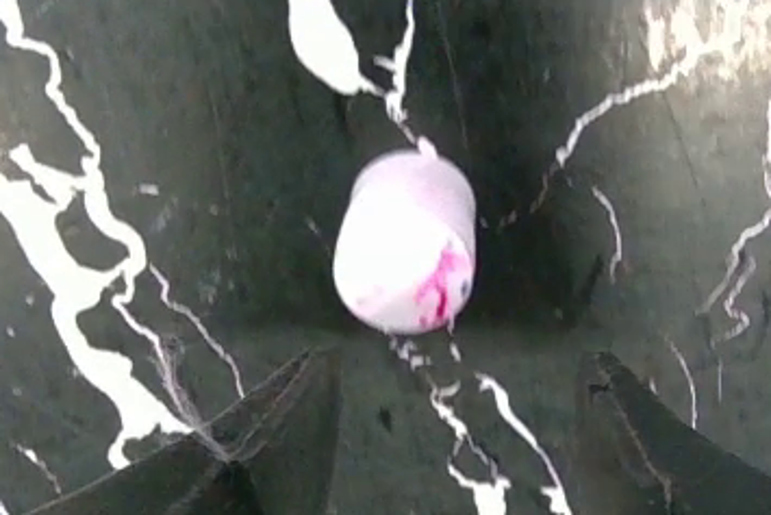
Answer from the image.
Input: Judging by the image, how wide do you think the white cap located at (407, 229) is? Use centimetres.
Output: 1.9 centimetres
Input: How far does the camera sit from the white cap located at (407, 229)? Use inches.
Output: 5.2 inches
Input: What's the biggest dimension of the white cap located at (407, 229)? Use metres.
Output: 0.029 metres
